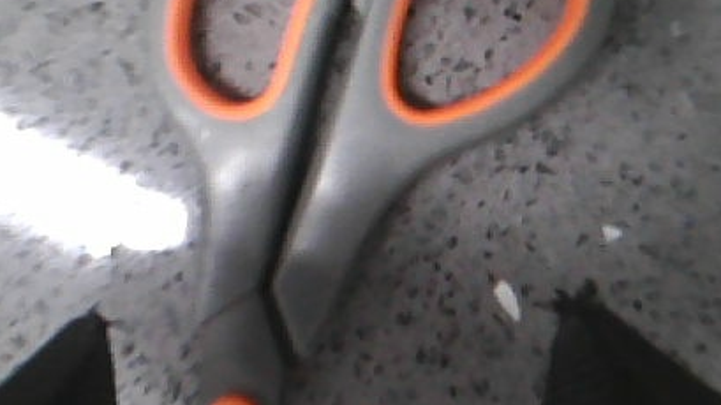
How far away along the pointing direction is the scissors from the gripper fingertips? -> 4.1 centimetres
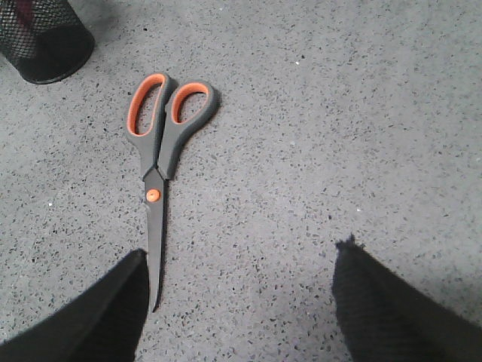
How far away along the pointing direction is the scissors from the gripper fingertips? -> 18.6 centimetres
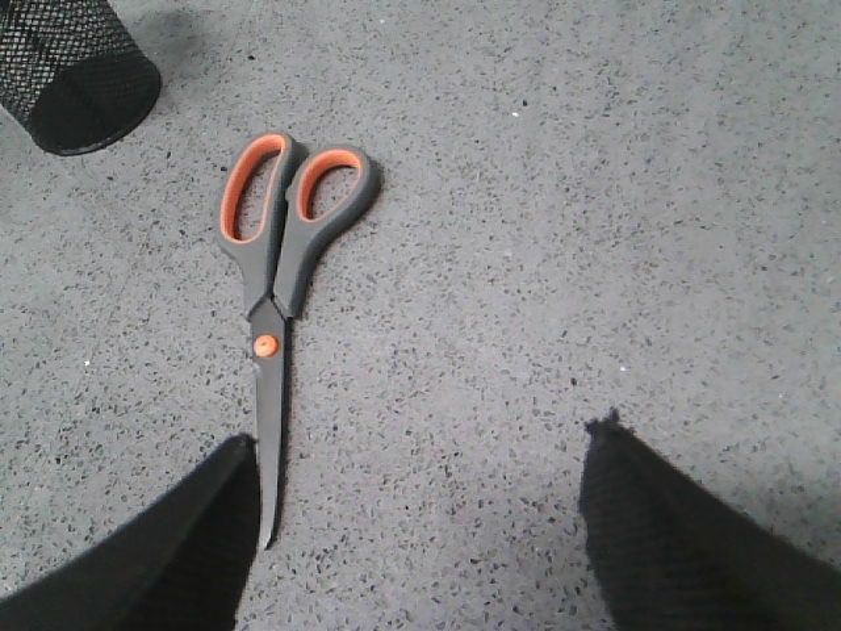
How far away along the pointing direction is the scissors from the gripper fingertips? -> 18.7 centimetres
